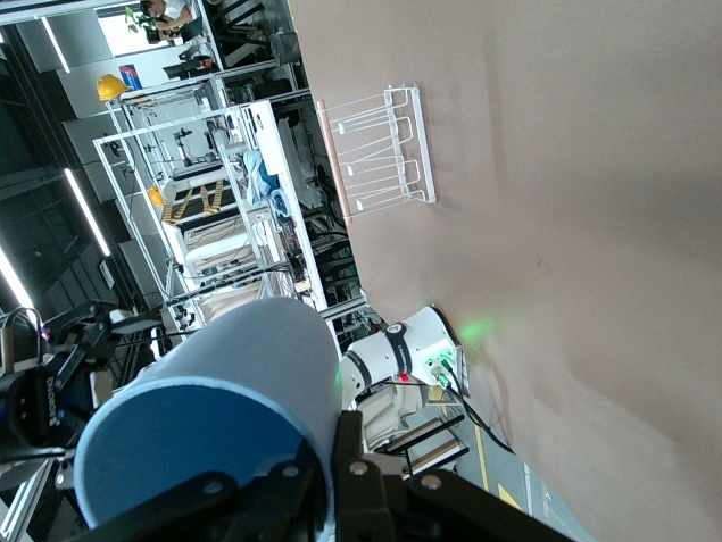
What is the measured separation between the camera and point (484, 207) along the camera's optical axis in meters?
0.771

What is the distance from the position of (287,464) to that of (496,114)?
0.654 m

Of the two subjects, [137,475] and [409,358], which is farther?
[409,358]

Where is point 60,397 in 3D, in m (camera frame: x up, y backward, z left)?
(-0.107, -0.370, 0.254)

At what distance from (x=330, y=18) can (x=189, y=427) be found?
1243mm

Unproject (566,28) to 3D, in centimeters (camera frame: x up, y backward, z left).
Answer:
(27.7, -49.8, -23.5)

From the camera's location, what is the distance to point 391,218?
1231 mm

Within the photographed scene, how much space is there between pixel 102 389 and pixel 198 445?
0.930 feet

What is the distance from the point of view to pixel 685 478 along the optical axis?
0.545 metres

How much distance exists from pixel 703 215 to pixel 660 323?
147mm

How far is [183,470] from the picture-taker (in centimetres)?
16.1

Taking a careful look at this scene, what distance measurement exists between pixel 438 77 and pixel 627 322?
506mm

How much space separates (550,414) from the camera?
789mm

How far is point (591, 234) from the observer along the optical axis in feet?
1.848

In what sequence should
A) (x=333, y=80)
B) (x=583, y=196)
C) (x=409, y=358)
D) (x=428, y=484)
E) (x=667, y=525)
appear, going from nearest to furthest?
(x=428, y=484) → (x=583, y=196) → (x=667, y=525) → (x=409, y=358) → (x=333, y=80)

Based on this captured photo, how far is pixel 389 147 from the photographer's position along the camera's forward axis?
38.75 inches

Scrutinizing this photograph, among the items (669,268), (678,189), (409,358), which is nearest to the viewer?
(678,189)

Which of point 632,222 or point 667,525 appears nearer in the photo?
point 632,222

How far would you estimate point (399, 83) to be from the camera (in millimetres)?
921

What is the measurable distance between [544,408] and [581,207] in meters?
0.416

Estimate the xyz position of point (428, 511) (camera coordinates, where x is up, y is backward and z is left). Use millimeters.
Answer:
(-57, -103, -16)

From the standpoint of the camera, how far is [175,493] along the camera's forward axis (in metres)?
0.107

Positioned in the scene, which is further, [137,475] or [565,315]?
[565,315]
